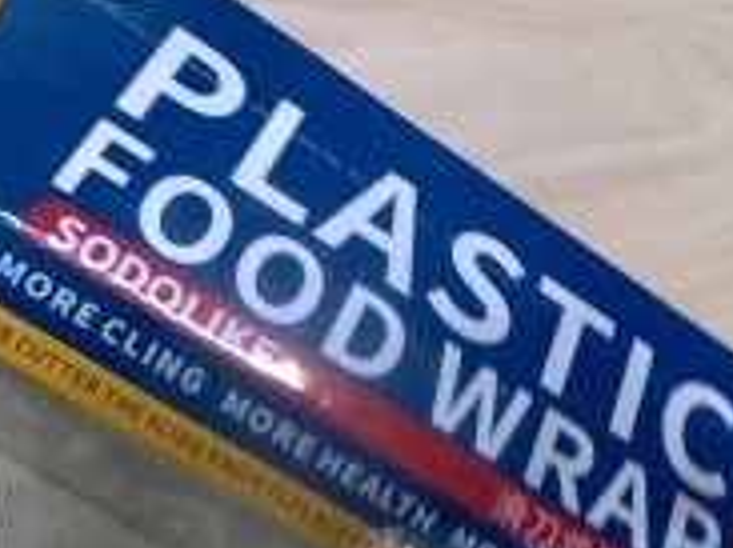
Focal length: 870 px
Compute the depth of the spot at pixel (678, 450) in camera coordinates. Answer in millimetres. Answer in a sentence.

In camera coordinates, the spot at pixel (678, 450) has a depth of 119 mm.

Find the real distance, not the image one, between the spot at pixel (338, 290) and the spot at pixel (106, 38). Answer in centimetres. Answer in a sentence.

The actual distance between the spot at pixel (338, 290) and the spot at pixel (106, 38) is close to 4.2 cm.

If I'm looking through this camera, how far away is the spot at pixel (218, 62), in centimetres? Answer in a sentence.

Relative to the camera, the spot at pixel (218, 62) sits at a depth of 11.1 cm.

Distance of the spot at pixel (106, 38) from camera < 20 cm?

Yes.

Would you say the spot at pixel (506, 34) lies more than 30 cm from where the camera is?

No.

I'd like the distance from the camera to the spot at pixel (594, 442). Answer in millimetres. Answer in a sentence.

The distance between the lens and the spot at pixel (594, 442) is 114 mm.

